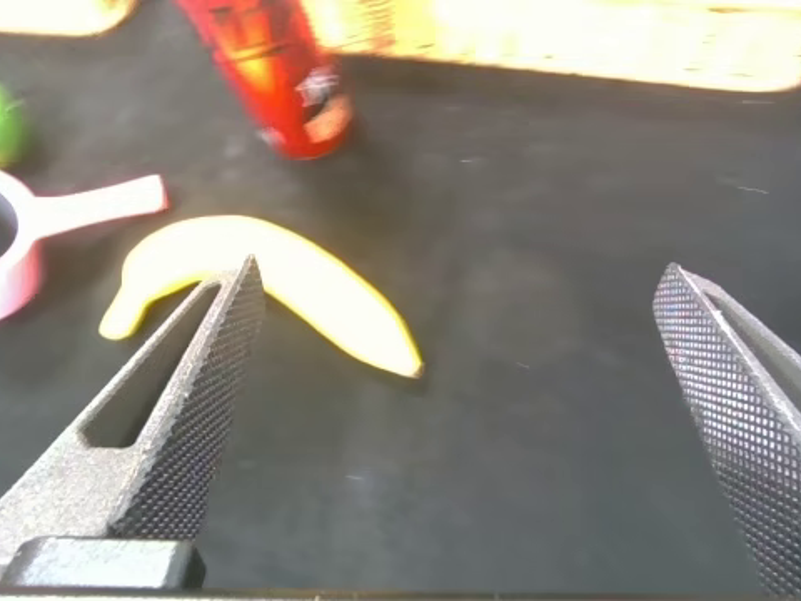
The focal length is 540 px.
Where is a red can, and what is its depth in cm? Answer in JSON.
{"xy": [257, 34], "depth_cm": 26.2}
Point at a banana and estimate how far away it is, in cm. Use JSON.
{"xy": [201, 247], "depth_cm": 31.5}
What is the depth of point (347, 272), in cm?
29.8
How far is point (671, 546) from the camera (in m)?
0.258
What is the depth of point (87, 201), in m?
0.334
